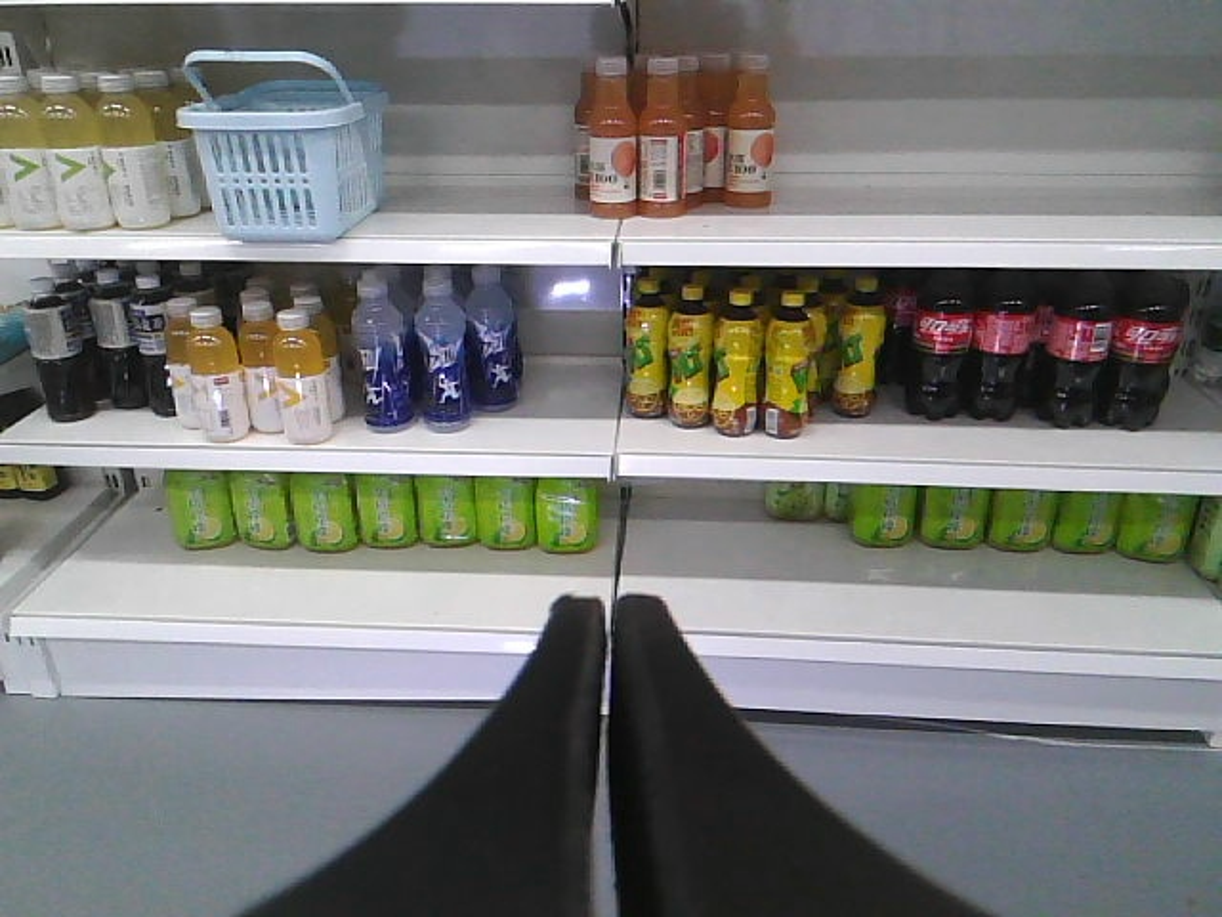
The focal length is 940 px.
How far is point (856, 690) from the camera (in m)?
1.368
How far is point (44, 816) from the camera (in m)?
1.248
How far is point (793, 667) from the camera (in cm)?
135.3
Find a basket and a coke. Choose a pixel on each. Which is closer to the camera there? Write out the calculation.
Basket: pixel (275, 155), depth: about 110.5 cm
Coke: pixel (1001, 348), depth: about 132.1 cm
Compare the depths: 110.5 < 132.1
Closer: basket
